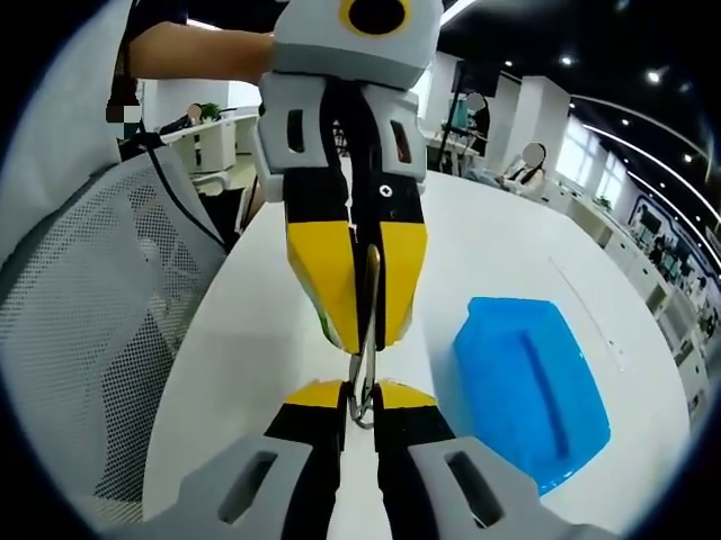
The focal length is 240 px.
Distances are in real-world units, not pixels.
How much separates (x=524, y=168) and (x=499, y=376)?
2.461 meters

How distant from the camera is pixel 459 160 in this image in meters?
2.039

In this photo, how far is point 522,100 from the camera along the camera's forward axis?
2604 mm

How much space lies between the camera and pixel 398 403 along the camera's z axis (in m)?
0.084

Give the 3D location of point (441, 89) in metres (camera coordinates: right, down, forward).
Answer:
(1.390, -3.304, 3.090)

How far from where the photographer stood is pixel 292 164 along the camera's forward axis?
77 mm

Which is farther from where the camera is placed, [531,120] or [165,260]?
[531,120]

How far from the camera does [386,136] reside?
3.70 inches

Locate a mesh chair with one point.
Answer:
[91,326]

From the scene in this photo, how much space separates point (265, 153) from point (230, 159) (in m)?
3.672

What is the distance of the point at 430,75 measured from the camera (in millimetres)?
2976

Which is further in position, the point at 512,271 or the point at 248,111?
the point at 248,111

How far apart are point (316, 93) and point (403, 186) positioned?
6.0 centimetres

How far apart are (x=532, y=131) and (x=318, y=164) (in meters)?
4.469

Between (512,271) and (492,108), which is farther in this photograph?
(492,108)

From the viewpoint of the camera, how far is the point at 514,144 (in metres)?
3.125

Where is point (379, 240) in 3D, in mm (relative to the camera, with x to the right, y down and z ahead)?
(6, -13, 87)

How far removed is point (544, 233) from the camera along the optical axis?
1.652 feet
